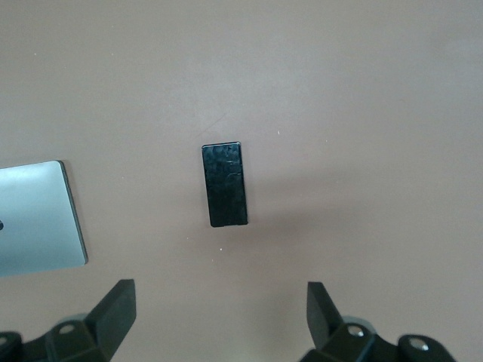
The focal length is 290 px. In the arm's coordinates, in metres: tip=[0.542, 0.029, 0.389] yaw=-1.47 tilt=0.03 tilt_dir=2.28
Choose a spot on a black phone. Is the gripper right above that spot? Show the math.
Black phone: at (222, 157)
Spot straight below the gripper: (241, 186)
Gap right in the picture ≈ -0.035 m
Gap up in the picture ≈ 0.053 m
Picture right, in the arm's axes = (cos(yaw), sin(yaw)) = (cos(-1.47), sin(-1.47)) = (0.101, -0.995)
Picture up, in the arm's axes = (-sin(yaw), cos(yaw)) = (0.995, 0.101)
Move = gap right * picture right + gap up * picture up = -0.035 * (0.101, -0.995) + 0.053 * (0.995, 0.101) = (0.049, 0.040) m
Goal = tip + move = (0.542, 0.029) + (0.049, 0.040) = (0.591, 0.069) m
Distance to move = sqrt(0.049^2 + 0.040^2) = 0.063 m
Lined up (within 0.02 m)? 0.063 >= 0.02, so no
